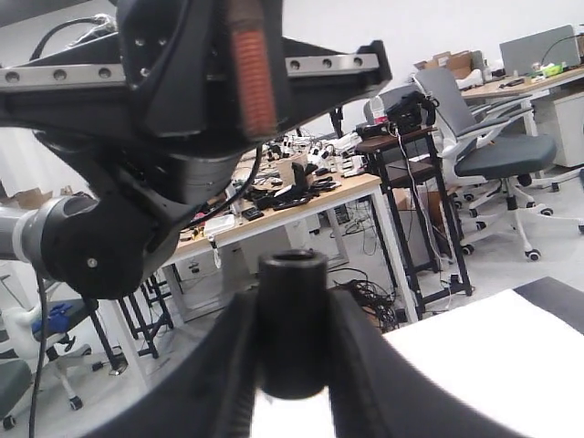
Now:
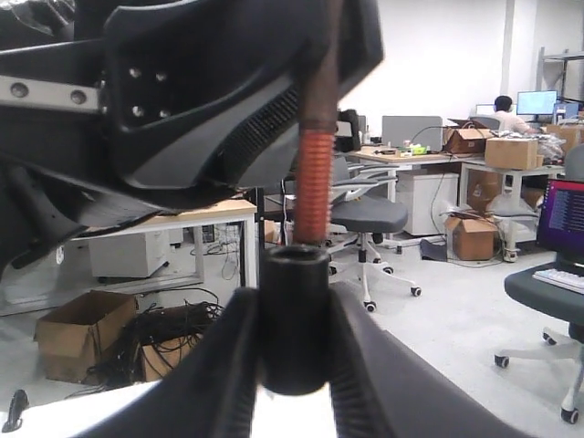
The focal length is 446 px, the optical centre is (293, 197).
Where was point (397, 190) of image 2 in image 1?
[537, 121]
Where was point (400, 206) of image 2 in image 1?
[544, 139]
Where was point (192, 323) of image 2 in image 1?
hidden
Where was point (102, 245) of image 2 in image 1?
[251, 245]
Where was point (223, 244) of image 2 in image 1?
[358, 221]
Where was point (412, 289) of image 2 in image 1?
[581, 227]
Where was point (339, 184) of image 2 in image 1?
[466, 132]
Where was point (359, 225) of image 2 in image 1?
[499, 171]
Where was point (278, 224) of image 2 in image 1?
[409, 190]
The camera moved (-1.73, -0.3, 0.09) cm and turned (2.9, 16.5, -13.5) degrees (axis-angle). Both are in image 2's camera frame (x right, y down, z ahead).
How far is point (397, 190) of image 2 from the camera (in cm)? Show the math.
Match in image 1: (537, 121)
Lens distortion: small
With the camera's turn undone = (537, 121) rotated by (-2.9, -16.5, 13.5) degrees = (396, 189)
Shift in x = 396 − 397 = -1 px, too small to triangulate
Estimated depth ≈ 356.1 cm
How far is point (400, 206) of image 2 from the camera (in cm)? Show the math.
Match in image 1: (544, 139)
Lens distortion: small
With the camera's turn undone = (544, 139) rotated by (-2.9, -16.5, 13.5) degrees = (399, 206)
Shift in x = 399 − 400 = -1 px, too small to triangulate
Estimated depth ≈ 270.3 cm
